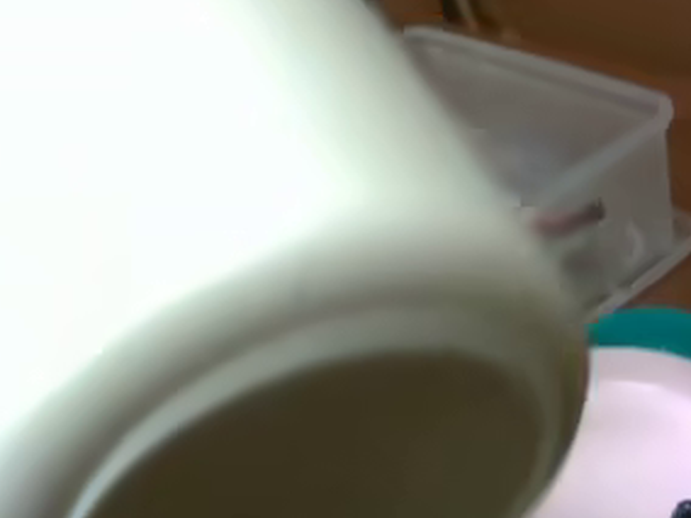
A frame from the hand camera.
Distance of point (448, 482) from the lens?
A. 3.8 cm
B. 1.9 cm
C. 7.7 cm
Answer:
C
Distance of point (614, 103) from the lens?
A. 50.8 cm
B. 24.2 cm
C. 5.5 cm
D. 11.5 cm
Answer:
A
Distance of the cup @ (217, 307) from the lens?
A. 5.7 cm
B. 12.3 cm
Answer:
A
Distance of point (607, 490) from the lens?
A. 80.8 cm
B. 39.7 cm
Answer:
B
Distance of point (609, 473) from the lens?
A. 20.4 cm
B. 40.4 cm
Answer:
B
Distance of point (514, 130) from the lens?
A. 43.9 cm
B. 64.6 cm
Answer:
B
